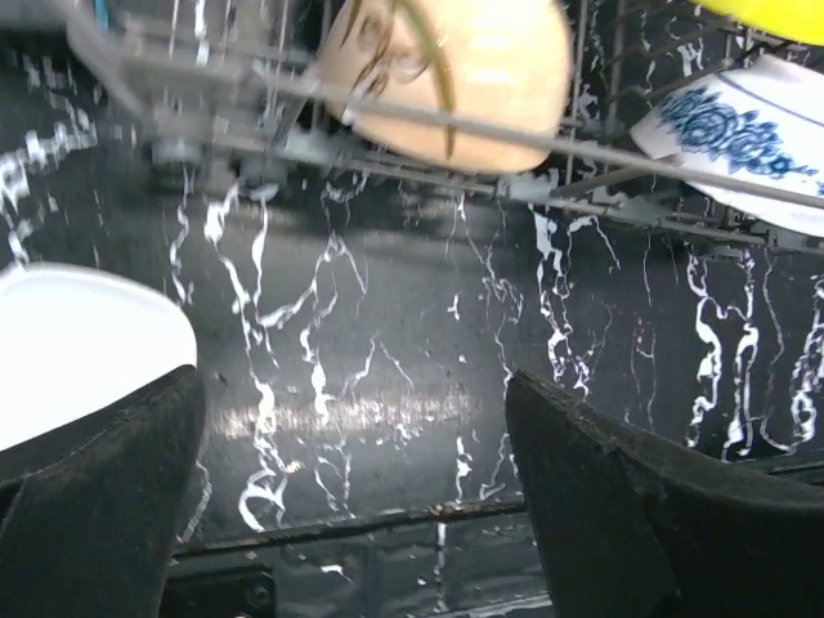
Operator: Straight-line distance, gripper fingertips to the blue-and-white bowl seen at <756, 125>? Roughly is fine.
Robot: The straight-line distance between the gripper tips and the blue-and-white bowl seen at <756, 125> is 9 inches.
